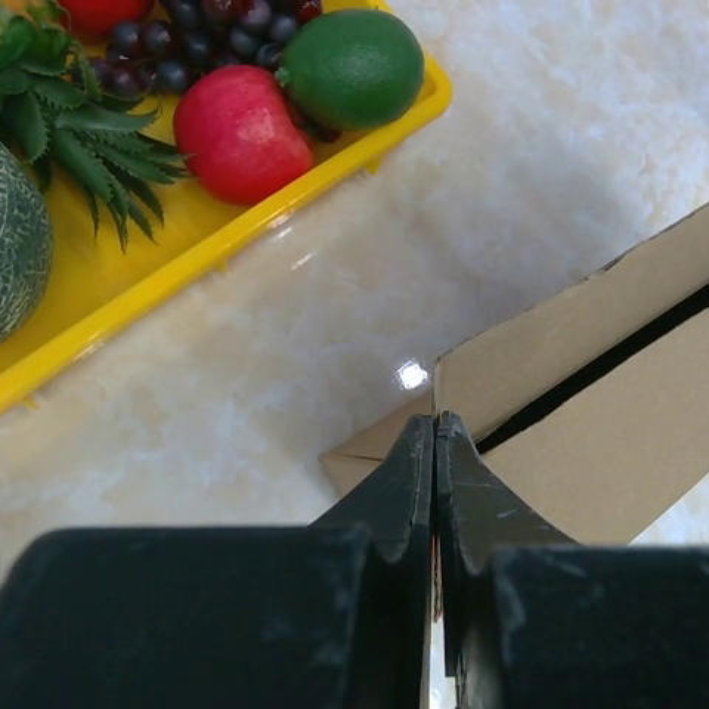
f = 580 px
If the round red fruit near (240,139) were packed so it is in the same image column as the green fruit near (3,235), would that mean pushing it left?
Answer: Yes
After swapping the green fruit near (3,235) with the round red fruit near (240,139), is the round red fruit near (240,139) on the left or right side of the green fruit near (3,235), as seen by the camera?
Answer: Left
